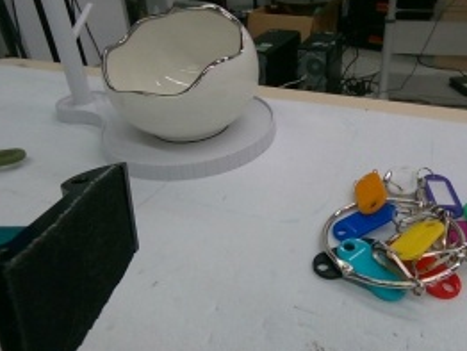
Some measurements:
Input: is the white bowl at (180, 66) thinner than 7 centimetres across
(yes/no)
Output: no
Input: Of the yellow tag at (425, 232) and the white bowl at (180, 66), which has the smaller depth?
Output: the yellow tag
